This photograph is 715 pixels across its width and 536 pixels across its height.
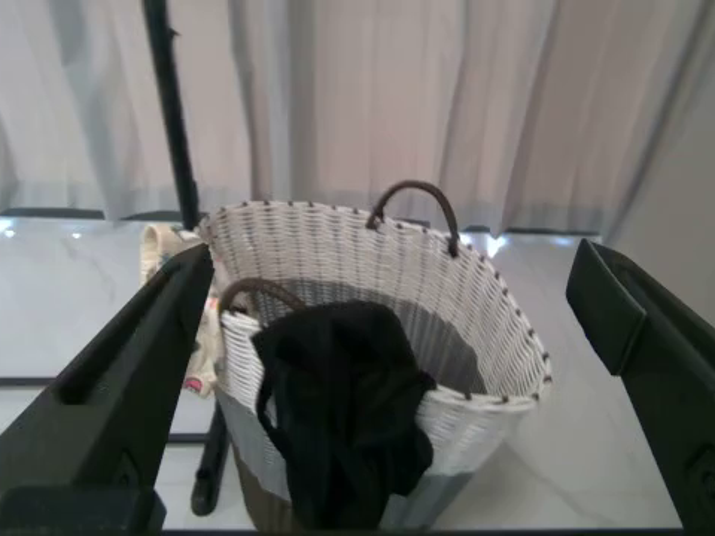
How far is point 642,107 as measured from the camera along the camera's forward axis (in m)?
1.439

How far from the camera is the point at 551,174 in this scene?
1.538m

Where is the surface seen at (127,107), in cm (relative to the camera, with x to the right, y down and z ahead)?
(-67.8, -47.0, 140.2)

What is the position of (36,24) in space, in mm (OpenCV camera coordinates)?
(-863, -654, 1271)

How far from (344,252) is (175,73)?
1.144 ft

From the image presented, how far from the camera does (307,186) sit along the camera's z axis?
58.64 inches

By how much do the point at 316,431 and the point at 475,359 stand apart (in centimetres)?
33.7

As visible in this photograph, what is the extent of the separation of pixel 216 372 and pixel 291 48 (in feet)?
3.251

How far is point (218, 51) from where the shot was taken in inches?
51.92

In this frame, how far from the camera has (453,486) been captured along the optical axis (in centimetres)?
55.3

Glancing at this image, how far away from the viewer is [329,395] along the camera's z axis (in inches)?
16.09

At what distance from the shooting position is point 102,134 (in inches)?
55.68

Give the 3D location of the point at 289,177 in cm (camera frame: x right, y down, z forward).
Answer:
(-20.2, -26.3, 141.3)

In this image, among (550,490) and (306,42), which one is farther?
(306,42)

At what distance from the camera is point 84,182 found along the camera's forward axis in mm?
1515

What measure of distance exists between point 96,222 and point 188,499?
106.0 cm

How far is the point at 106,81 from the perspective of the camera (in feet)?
4.434

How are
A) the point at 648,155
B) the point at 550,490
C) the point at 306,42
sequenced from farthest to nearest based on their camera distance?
the point at 648,155 → the point at 306,42 → the point at 550,490

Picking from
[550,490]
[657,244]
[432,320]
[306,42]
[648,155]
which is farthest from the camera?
[648,155]

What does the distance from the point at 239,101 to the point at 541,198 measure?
992mm

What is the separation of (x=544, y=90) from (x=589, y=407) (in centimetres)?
90.2

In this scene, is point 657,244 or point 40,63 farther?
point 40,63
